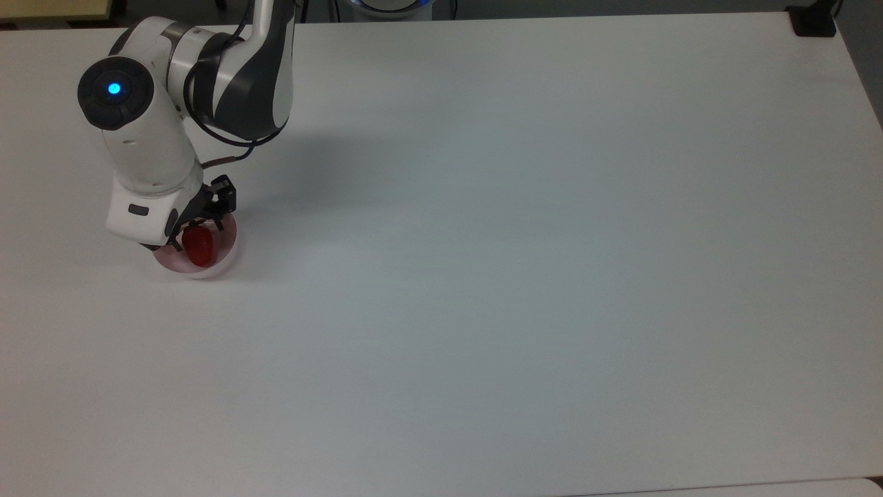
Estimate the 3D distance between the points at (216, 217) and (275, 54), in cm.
30.3
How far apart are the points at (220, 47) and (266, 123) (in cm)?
8.7
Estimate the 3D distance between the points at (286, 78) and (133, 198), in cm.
21.6
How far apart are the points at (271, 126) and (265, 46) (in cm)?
8.2
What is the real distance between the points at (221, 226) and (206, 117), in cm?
26.9
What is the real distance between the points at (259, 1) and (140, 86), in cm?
15.4
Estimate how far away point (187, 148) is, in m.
0.667
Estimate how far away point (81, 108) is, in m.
0.564
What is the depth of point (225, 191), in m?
0.817
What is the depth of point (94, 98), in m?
0.561
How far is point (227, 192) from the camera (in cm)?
81.9
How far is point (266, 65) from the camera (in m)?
0.632
